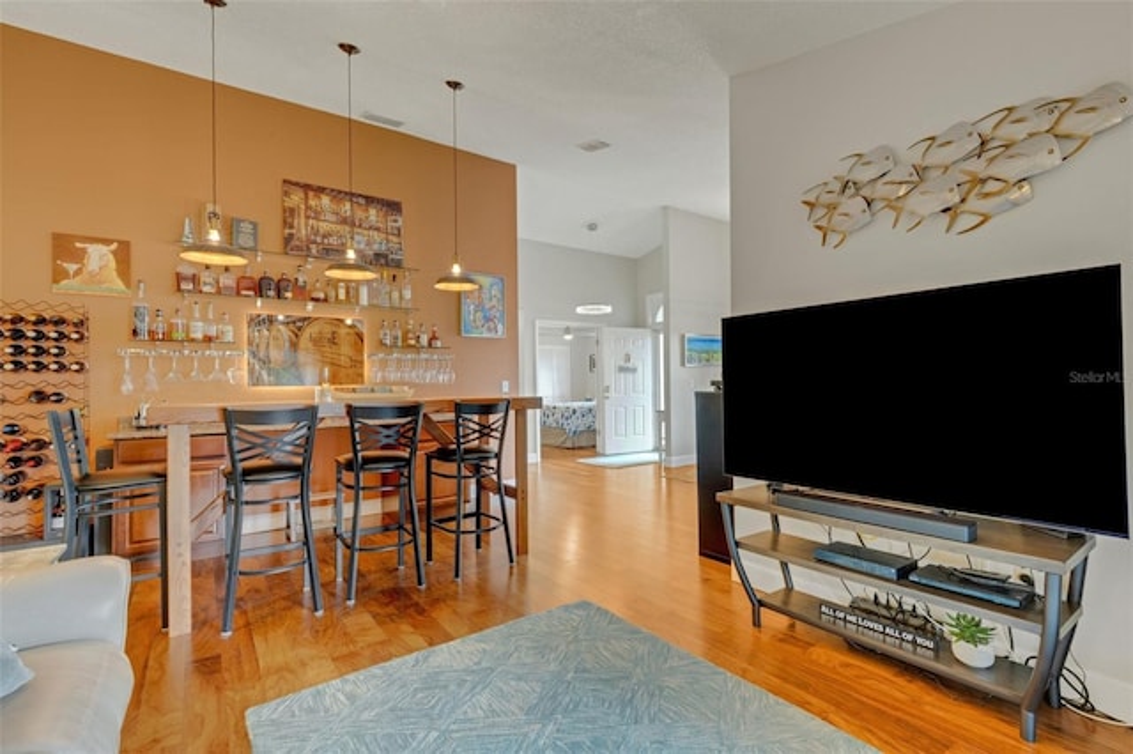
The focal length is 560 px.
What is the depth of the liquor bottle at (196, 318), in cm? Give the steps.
Edge pixels: (198, 301), (195, 342)
Physical span: about 32.0 cm
Span in pixels = sqrt((198 - 195)^2 + (342 - 301)^2) = 41 px
Distance from the camera = focal length * physical span / span in pixels = 560 * 32.0 / 41 = 437.1 cm
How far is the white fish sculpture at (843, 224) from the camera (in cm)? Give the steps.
Edge pixels: (820, 244), (870, 205)
Physical span: about 33.3 cm
Span in pixels = sqrt((870 - 820)^2 + (244 - 205)^2) = 63 px
Distance from the camera = focal length * physical span / span in pixels = 560 * 33.3 / 63 = 296.0 cm
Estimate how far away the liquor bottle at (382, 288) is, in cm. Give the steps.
Edge pixels: (382, 270), (383, 307)
Physical span: about 34.6 cm
Span in pixels = sqrt((383 - 382)^2 + (307 - 270)^2) = 37 px
Distance from the camera = focal length * physical span / span in pixels = 560 * 34.6 / 37 = 523.7 cm
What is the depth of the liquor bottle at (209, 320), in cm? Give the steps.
Edge pixels: (210, 301), (206, 342)
Physical span: about 32.5 cm
Span in pixels = sqrt((210 - 206)^2 + (342 - 301)^2) = 41 px
Distance from the camera = focal length * physical span / span in pixels = 560 * 32.5 / 41 = 443.9 cm
